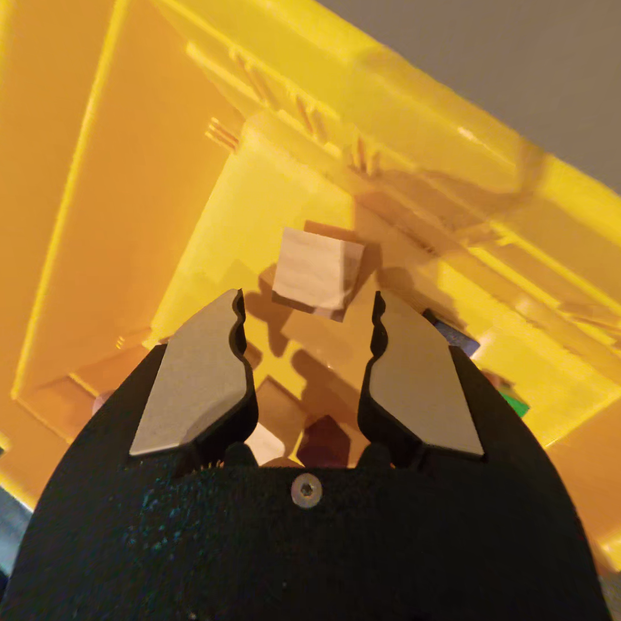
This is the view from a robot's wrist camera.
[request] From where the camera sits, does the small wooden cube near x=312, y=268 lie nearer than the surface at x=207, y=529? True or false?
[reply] false
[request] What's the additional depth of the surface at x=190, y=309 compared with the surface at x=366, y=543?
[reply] approximately 0.151 m
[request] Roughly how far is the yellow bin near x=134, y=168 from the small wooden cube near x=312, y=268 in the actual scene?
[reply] approximately 0.094 m
